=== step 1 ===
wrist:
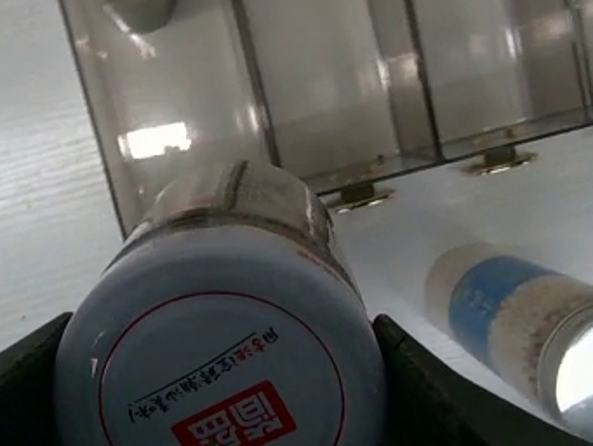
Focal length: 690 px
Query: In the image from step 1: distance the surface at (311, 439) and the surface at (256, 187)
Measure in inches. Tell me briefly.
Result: approx 2.5 inches
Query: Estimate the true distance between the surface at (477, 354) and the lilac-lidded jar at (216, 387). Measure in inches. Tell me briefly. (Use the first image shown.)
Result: ~10.2 inches
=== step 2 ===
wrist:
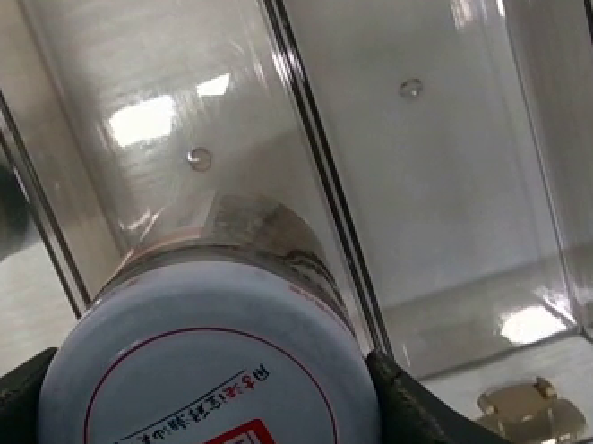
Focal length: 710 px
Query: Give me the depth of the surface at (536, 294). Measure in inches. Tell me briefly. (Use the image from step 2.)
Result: 10.8 inches.
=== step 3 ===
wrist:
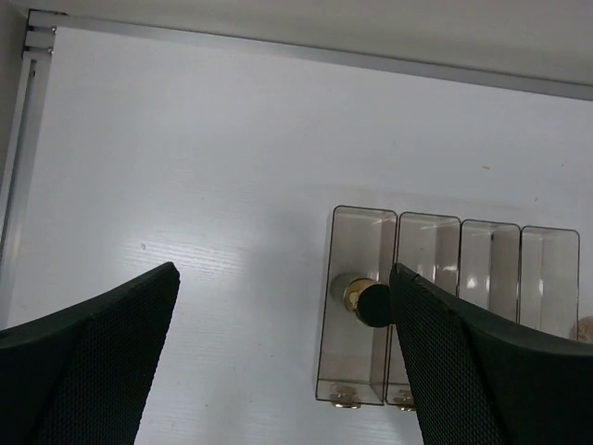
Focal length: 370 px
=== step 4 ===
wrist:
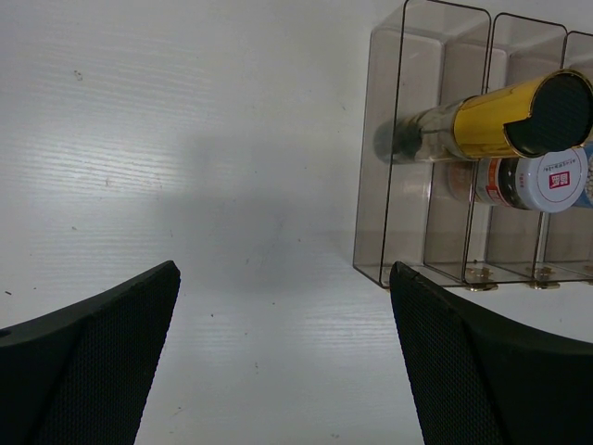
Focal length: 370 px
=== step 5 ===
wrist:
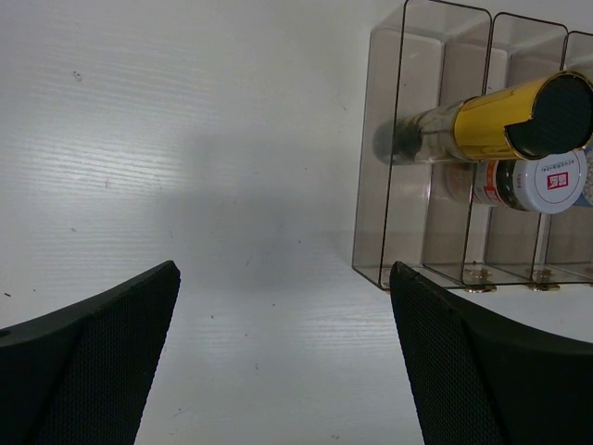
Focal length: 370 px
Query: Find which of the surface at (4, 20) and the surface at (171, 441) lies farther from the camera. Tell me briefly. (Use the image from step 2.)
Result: The surface at (4, 20), I'd say.
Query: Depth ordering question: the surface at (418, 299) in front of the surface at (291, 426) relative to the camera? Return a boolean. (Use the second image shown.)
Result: false
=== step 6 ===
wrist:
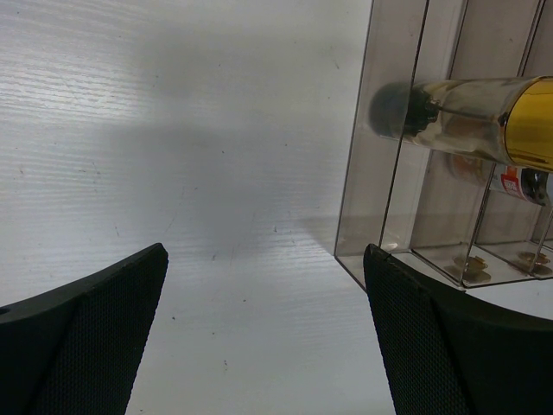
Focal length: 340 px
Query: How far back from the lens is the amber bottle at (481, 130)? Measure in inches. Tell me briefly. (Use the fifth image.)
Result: About 8.2 inches from the camera.
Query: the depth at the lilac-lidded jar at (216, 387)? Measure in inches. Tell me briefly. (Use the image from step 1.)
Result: Maybe 4.6 inches.
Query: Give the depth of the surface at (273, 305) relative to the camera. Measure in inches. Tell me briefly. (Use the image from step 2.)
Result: Roughly 4.5 inches from the viewpoint.
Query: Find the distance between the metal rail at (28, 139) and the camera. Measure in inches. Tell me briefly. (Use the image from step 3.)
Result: Roughly 19.0 inches.
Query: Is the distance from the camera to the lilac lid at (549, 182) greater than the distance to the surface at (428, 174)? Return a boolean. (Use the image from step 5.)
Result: false
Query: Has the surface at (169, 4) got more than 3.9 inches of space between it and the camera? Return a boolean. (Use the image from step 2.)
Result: true
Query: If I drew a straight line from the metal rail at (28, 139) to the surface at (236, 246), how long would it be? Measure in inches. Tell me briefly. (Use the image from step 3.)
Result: About 12.4 inches apart.
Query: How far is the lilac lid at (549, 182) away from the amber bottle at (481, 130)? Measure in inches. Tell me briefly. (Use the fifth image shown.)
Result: approx 4.6 inches
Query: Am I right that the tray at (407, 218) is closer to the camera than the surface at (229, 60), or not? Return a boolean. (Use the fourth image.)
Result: false
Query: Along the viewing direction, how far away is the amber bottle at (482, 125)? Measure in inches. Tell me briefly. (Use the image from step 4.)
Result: Close to 8.2 inches.
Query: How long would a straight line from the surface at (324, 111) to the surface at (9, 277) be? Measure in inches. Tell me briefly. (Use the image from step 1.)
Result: Around 7.9 inches, point to point.
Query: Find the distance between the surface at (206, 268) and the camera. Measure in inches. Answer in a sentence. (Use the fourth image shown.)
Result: The camera is 12.5 inches from the surface at (206, 268).
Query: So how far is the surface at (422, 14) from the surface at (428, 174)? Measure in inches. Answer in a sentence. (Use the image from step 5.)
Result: My estimate is 5.7 inches.
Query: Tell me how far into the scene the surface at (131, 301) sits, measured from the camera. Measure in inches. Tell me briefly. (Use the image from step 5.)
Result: Maybe 4.2 inches.
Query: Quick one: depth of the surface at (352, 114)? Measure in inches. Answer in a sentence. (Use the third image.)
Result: I'd estimate 20.0 inches.
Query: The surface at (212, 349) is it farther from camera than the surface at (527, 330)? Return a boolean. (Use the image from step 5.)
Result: true
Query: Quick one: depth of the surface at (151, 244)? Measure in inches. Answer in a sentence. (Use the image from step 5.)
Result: I'd estimate 11.9 inches.
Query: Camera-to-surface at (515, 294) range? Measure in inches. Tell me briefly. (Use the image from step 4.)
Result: Estimated at 16.4 inches.
